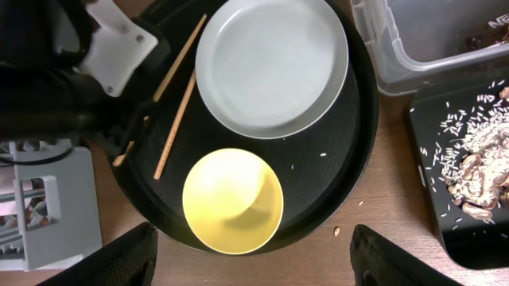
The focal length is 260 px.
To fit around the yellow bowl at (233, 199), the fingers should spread 4.6 inches.
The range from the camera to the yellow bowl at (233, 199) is 12.9 inches.
